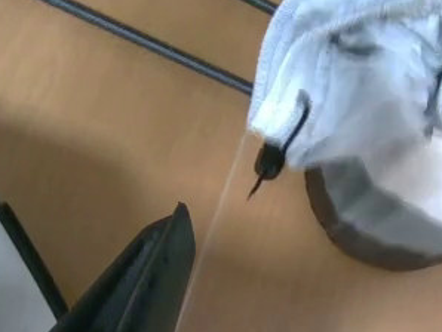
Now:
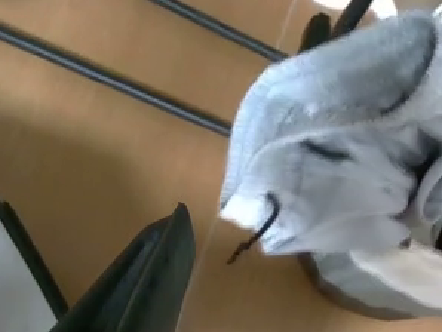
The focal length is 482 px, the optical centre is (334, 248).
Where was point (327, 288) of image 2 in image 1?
[341, 232]
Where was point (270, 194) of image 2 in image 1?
[300, 96]
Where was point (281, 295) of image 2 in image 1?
[296, 244]
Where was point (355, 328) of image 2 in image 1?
[367, 278]
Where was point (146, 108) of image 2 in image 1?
[167, 62]
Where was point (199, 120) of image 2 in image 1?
[217, 74]
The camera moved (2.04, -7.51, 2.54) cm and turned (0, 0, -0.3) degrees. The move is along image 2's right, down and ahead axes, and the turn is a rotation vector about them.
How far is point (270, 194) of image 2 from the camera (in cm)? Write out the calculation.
Match in image 1: (300, 96)
Lens distortion: small
Without the rotation = (300, 96) rotated by (0, 0, 0.3) degrees = (301, 96)
Shift in y = 96 - 194 = -98 px
Pixels from centre = 96 - 248 = -152 px
Depth = (focal length · move down - pixels from centre · move ahead) / shift = (482 · (-7.51) - (-152) · 2.54) / (-98) = (-3619.82 - (-386.08)) / (-98) = -3233.74 / (-98) = 33.0 cm
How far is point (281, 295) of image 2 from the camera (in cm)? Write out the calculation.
Match in image 1: (296, 244)
Lens distortion: small
Without the rotation = (296, 244) rotated by (0, 0, 0.3) degrees = (296, 244)
Shift in y = 244 - 295 = -51 px
Pixels from centre = 244 - 248 = -4 px
Depth = (focal length · move down - pixels from centre · move ahead) / shift = (482 · (-7.51) - (-4) · 2.54) / (-51) = (-3619.82 - (-10.16)) / (-51) = -3609.66 / (-51) = 70.8 cm
